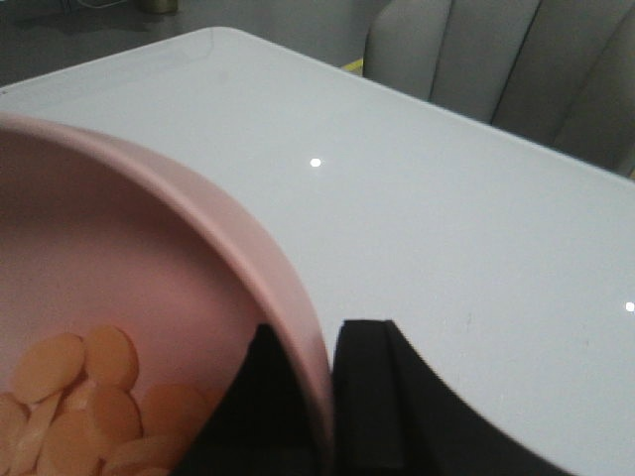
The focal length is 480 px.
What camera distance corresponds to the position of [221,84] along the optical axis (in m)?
0.682

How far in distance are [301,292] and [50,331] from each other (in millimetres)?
91

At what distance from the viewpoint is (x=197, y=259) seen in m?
0.134

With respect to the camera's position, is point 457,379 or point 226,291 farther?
point 457,379

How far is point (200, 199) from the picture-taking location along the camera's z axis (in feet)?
0.289

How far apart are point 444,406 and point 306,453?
2.4 centimetres

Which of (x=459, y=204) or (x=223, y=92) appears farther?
(x=223, y=92)

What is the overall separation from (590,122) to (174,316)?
75.7cm

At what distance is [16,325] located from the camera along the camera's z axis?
148mm

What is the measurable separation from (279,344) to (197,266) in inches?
2.00

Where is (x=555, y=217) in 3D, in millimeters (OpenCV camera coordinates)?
(230, -10, 482)

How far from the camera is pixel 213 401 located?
0.146 meters

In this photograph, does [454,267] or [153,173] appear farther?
[454,267]

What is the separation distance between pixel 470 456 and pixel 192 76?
70.7 cm

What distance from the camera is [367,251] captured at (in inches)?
17.02

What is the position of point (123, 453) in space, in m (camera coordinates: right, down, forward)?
(-0.055, 0.063, 0.137)

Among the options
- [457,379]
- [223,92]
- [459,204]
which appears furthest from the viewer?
[223,92]

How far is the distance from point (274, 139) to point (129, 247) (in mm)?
447

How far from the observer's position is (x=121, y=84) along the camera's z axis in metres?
0.664

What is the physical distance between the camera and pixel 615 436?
1.016ft

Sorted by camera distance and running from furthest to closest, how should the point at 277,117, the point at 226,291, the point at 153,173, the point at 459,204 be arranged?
the point at 277,117 → the point at 459,204 → the point at 226,291 → the point at 153,173

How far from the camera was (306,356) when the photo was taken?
8.4 centimetres

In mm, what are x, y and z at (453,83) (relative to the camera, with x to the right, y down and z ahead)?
(239, -259, 880)
